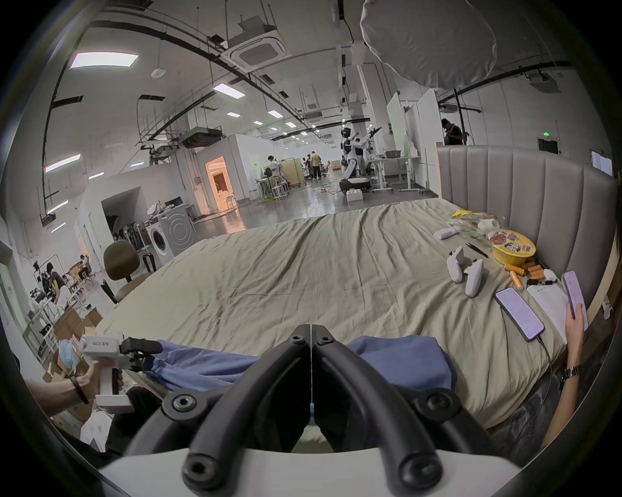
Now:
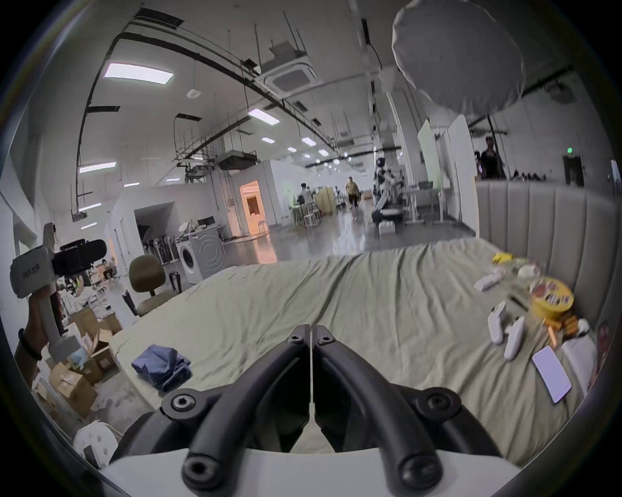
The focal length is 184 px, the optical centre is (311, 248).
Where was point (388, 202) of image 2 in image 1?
[356, 171]
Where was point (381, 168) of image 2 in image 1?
[347, 138]
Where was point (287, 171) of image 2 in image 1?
[253, 145]
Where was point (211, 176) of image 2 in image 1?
[176, 155]
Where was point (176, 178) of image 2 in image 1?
[140, 162]
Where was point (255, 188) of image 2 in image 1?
[221, 164]
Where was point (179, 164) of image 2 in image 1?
[143, 147]
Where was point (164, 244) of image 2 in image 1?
[134, 231]
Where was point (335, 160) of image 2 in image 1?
[303, 132]
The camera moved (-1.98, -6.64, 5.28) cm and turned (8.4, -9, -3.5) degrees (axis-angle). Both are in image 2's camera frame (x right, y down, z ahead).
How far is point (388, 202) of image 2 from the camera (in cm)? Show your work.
Match in image 1: (356, 171)
Lens distortion: too large to triangulate
Depth ≈ 394.3 cm
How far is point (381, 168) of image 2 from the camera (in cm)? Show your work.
Match in image 1: (347, 138)
Lens distortion: too large to triangulate
Depth ≈ 363.1 cm
